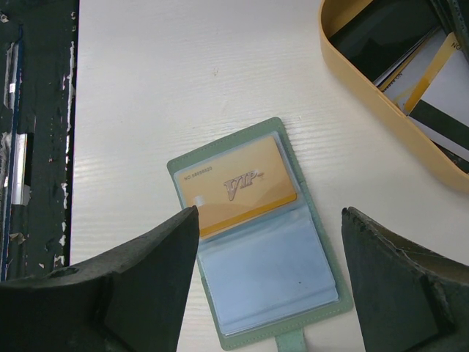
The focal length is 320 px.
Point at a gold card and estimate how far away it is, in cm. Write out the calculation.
Pixel: (238, 185)
Endpoints: (222, 154), (250, 219)
Size in pixels = √((250 - 222)² + (219 - 154)²) = 71 px
Physical size ≈ 5.7 cm
Depth = focal length · physical size / size in pixels = 320 · 5.7 / 71 = 25.7 cm
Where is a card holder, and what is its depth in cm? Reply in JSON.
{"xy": [275, 285], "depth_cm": 23.6}
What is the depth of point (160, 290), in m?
0.098
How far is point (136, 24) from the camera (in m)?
0.308
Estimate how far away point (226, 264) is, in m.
0.244
